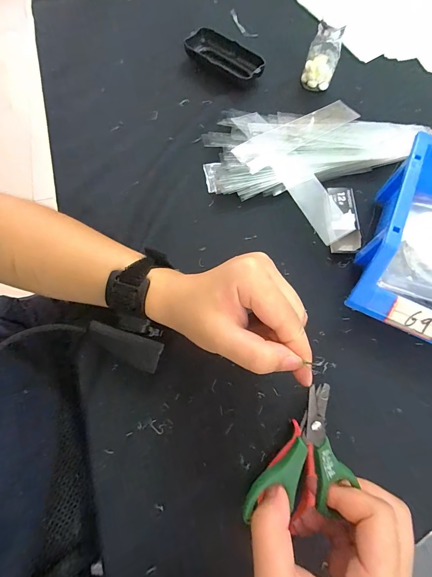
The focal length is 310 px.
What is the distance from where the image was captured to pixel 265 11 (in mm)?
425

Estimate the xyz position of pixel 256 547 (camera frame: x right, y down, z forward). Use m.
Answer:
(0.024, 0.145, 0.183)

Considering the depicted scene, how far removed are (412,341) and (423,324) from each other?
38mm

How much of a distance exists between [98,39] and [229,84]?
0.668ft

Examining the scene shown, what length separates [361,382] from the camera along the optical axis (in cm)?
29.6

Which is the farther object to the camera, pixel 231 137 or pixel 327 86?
pixel 327 86

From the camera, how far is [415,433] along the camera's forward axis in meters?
0.28

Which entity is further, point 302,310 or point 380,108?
point 380,108

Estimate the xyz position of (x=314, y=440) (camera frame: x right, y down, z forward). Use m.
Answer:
(0.060, 0.091, 0.190)

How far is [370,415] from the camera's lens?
0.29m

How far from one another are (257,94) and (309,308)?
0.30m

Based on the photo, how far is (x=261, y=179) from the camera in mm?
336

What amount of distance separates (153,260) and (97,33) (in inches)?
15.48

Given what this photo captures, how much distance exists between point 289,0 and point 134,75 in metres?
0.27

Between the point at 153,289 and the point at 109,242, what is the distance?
7.2 cm

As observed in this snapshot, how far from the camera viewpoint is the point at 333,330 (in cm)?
31.1

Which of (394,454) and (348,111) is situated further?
(348,111)

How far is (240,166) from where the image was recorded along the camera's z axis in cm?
33.7

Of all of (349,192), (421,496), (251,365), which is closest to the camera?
(251,365)

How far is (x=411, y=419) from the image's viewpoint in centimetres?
28.7

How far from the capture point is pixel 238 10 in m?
0.42

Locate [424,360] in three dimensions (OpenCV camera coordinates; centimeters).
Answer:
(20.8, 6.9, 29.9)

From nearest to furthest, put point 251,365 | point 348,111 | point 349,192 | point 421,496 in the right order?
point 251,365, point 421,496, point 349,192, point 348,111
